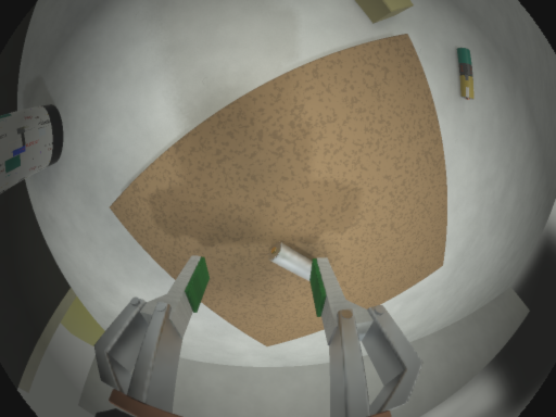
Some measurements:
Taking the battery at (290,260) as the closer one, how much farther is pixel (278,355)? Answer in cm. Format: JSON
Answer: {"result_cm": 15.8}
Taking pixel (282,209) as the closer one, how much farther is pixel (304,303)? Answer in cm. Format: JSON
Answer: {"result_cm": 4.8}
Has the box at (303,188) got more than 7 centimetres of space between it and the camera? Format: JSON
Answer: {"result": true}
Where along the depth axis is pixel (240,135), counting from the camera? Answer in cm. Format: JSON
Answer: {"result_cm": 10.1}
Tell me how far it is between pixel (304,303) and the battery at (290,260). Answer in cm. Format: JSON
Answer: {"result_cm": 7.4}
